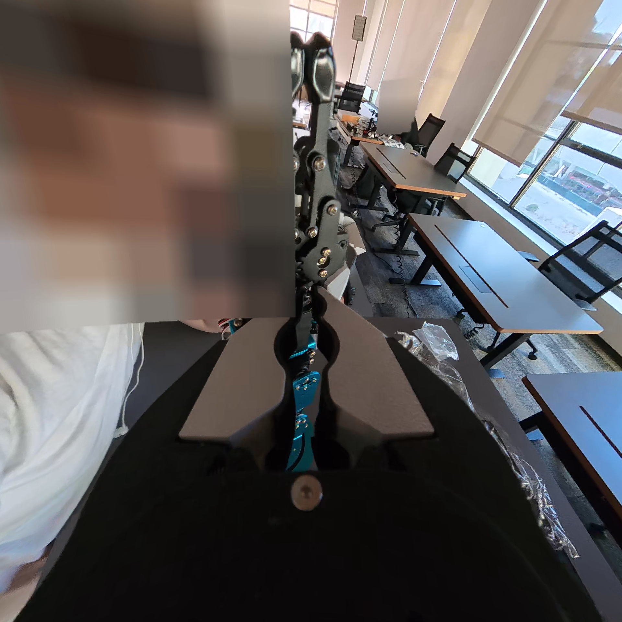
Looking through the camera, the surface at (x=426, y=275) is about 2.77 m away.
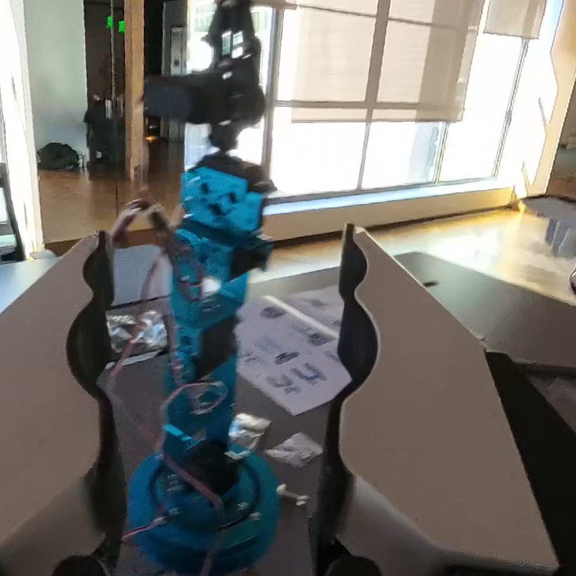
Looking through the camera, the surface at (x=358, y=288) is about 0.11 m away.
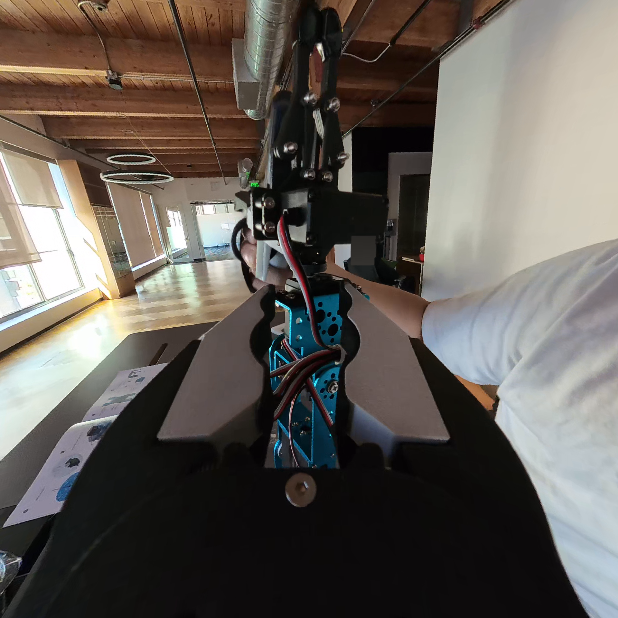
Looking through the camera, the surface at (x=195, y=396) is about 0.07 m away.
